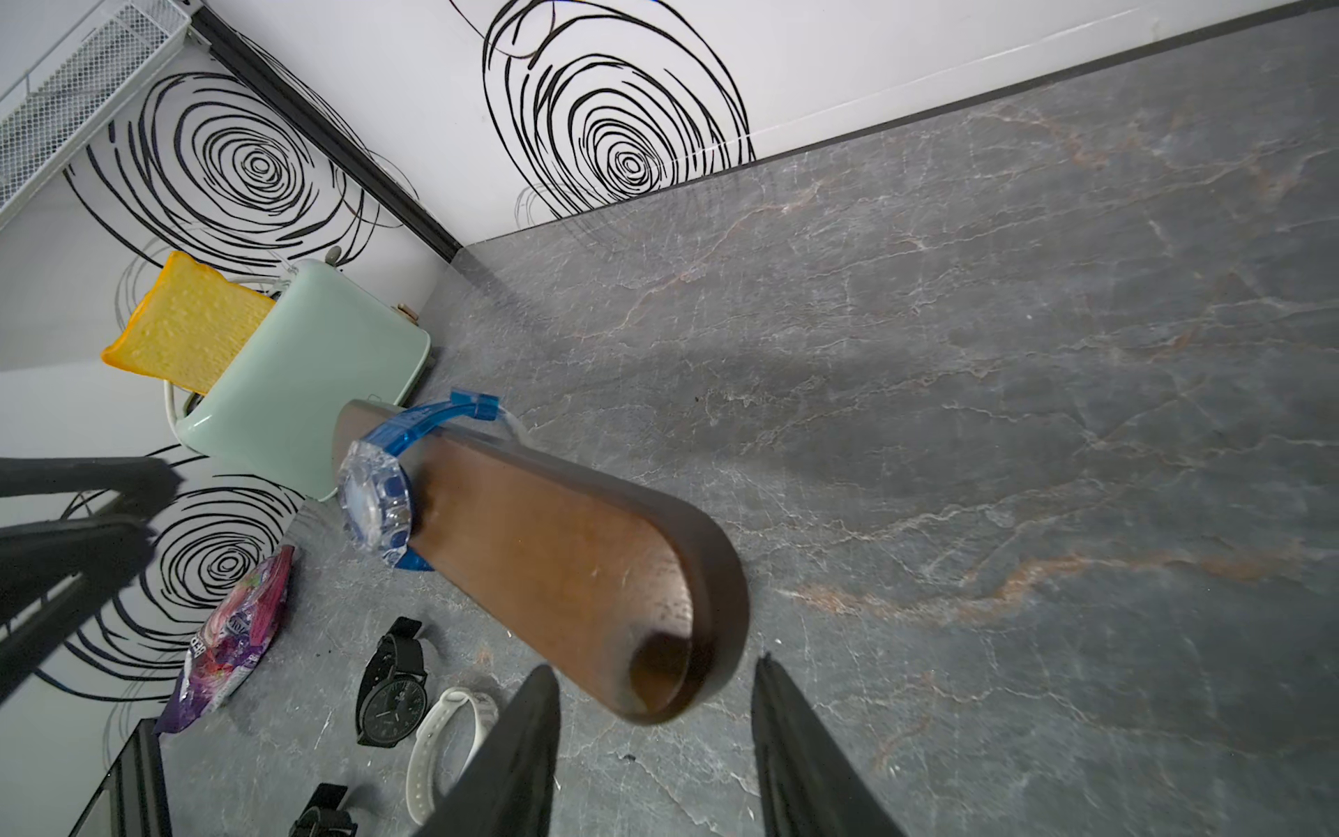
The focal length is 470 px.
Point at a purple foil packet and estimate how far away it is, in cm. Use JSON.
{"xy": [230, 643], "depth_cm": 48.4}
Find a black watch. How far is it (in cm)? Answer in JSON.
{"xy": [392, 699], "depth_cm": 32.2}
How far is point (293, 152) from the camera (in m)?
0.658
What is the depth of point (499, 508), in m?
0.136
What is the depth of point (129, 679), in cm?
57.3
